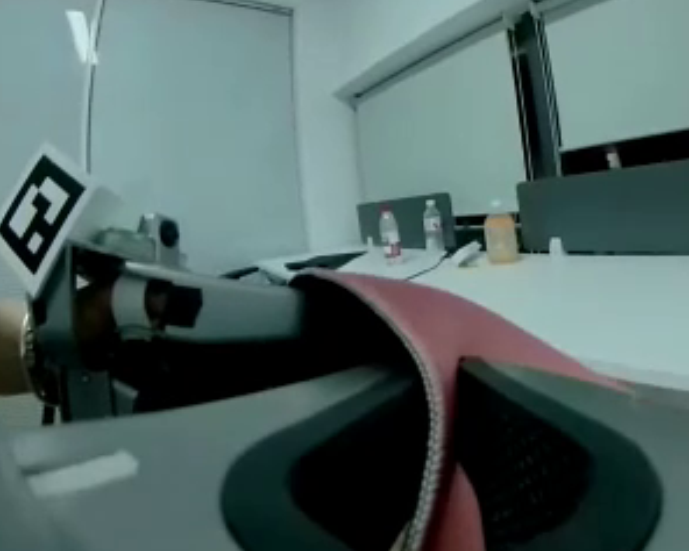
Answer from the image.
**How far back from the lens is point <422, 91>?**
Looks like 154.9 centimetres.

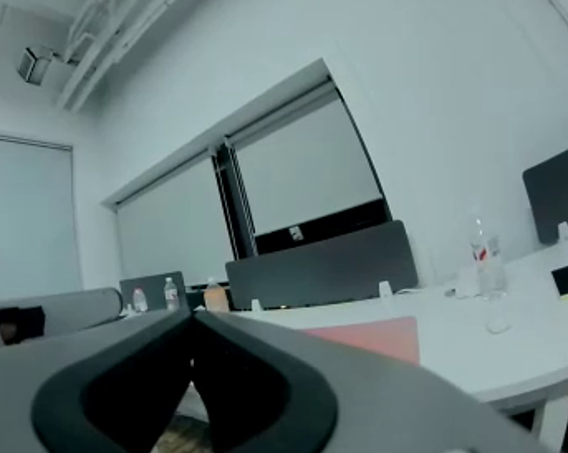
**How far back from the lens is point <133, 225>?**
Looks like 179.7 centimetres.

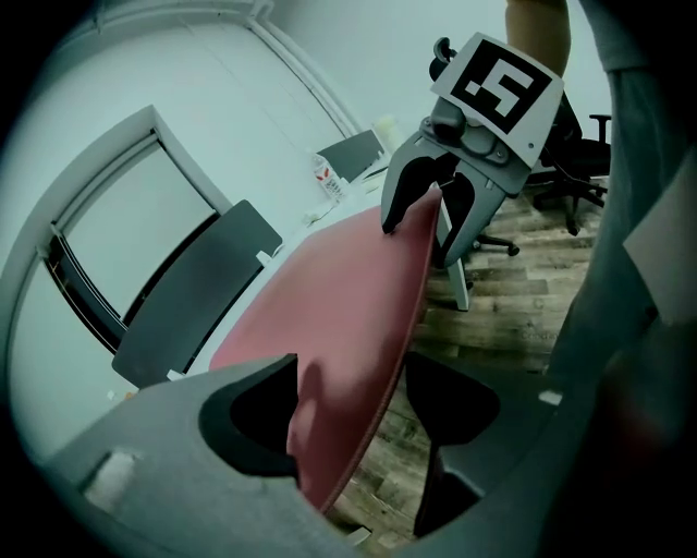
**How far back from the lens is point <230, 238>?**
Looks like 49.7 centimetres.

